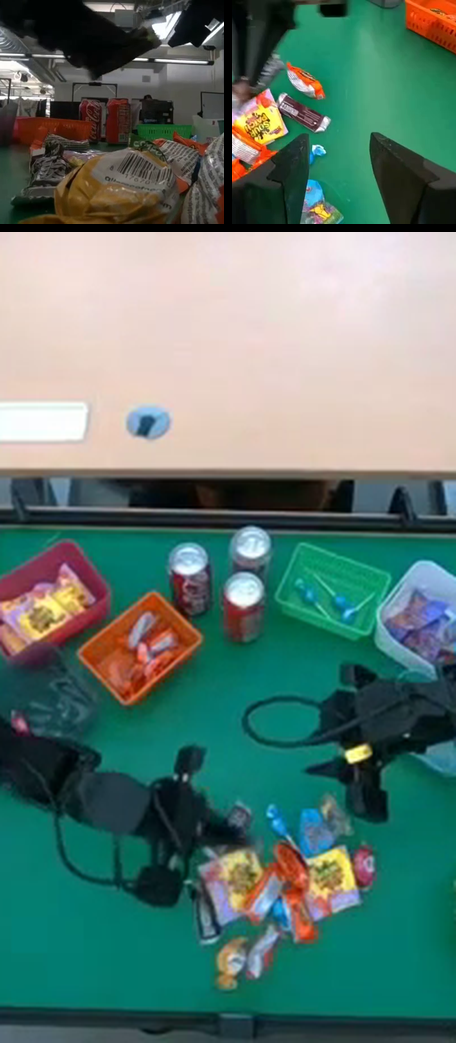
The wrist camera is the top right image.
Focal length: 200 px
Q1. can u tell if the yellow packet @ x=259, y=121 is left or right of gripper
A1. left

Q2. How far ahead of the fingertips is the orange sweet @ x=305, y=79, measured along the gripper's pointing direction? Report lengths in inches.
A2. 8.2 inches

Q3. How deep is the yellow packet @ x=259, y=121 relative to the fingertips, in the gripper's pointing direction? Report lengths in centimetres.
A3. 17.8 centimetres

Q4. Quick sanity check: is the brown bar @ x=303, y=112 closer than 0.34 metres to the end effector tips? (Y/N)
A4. Y

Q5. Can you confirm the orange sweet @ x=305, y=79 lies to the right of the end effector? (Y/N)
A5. N

